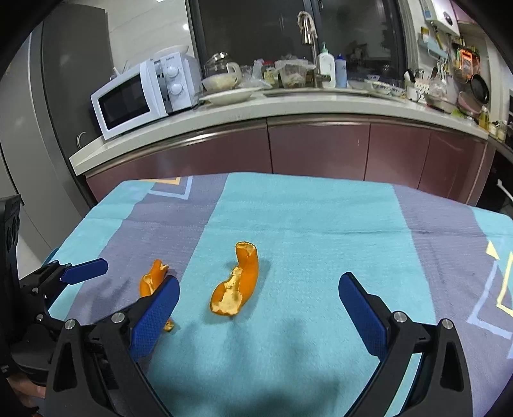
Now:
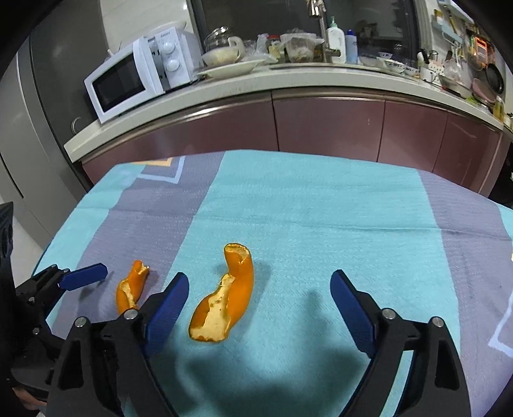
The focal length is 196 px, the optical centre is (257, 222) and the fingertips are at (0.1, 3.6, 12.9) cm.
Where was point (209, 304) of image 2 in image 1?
[225, 288]
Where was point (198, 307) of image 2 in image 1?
[216, 290]
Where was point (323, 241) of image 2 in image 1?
[311, 242]
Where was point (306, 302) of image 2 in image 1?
[300, 286]
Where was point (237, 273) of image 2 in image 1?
[245, 265]
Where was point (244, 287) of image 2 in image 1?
[252, 273]
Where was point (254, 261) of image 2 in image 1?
[258, 256]
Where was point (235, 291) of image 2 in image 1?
[245, 277]
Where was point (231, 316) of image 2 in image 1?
[242, 296]
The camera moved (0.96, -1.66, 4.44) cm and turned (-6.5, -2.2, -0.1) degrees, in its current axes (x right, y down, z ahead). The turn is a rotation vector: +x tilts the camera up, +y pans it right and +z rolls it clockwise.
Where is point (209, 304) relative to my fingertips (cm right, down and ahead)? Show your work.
Match in image 1: (225, 288)
Lens distortion: too large to triangulate
Depth by eye ≈ 11.0 cm
Right of the camera ≈ -2.9 cm
Down from the camera ≈ 5.1 cm
From the fingertips = (right, down, depth) - fingertips = (-2.9, 5.1, 11.0) - (0.1, 3.6, 12.9) = (-3.0, 1.5, -1.9) cm
Between the fingers? maybe
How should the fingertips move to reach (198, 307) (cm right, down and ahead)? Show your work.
Match in image 1: (216, 290)
Lens distortion: too large to triangulate
Depth by eye ≈ 11.0 cm
Right of the camera ≈ -3.7 cm
Down from the camera ≈ 5.3 cm
From the fingertips = (right, down, depth) - fingertips = (-3.7, 5.3, 11.0) - (0.1, 3.6, 12.9) = (-3.8, 1.7, -1.9) cm
Between the fingers? maybe
